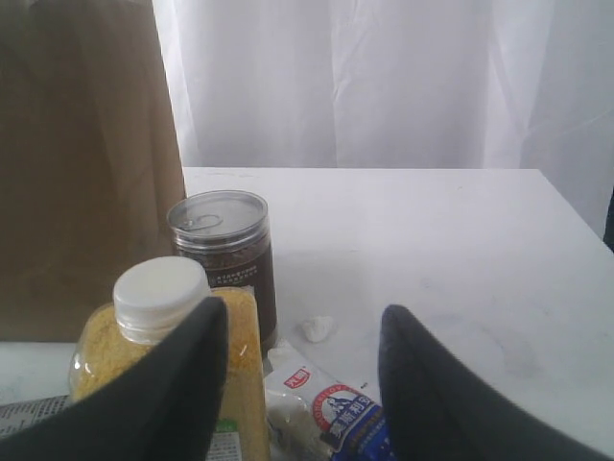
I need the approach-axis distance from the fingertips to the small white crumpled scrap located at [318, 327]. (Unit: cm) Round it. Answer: 24 centimeters
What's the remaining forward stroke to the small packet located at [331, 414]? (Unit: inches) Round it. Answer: 5 inches
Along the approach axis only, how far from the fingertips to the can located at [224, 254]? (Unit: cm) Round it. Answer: 19 centimeters
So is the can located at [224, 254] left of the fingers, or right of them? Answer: left
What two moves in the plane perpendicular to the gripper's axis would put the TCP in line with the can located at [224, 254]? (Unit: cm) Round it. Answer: left 5 centimeters, then down 7 centimeters
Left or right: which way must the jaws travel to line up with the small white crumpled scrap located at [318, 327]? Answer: right
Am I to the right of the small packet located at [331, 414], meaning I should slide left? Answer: nope
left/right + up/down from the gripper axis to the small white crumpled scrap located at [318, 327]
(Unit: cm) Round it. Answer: right 1 centimeter / down 17 centimeters
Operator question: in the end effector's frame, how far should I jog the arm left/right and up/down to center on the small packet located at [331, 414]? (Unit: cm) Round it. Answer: right 2 centimeters, then down 14 centimeters
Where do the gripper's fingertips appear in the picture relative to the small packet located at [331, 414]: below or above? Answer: above
